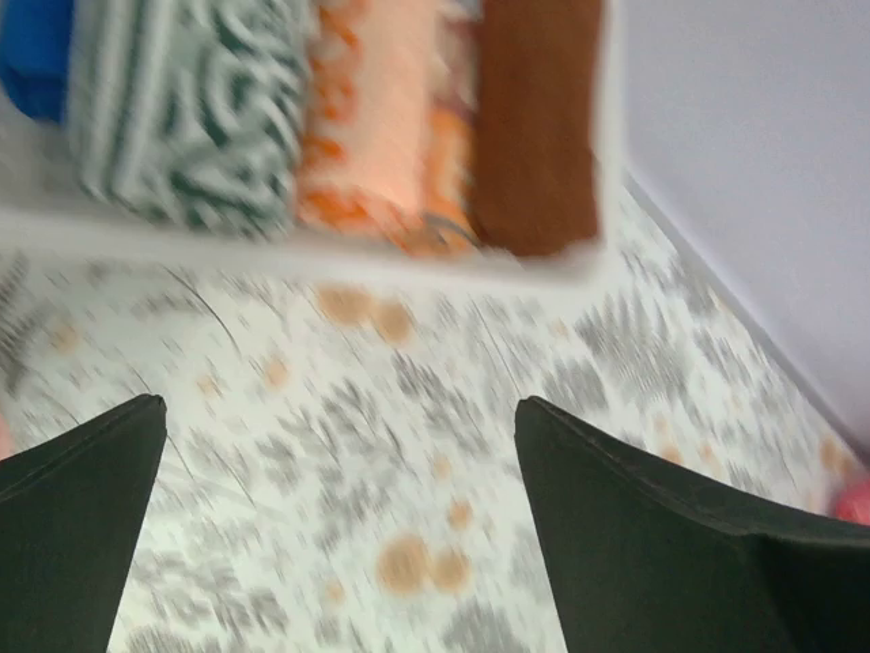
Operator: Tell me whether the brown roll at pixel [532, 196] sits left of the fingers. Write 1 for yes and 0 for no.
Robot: 0
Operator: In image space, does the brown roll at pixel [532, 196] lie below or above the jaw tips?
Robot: above
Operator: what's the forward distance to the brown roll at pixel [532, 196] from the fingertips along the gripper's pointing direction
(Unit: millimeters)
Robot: 182 millimeters
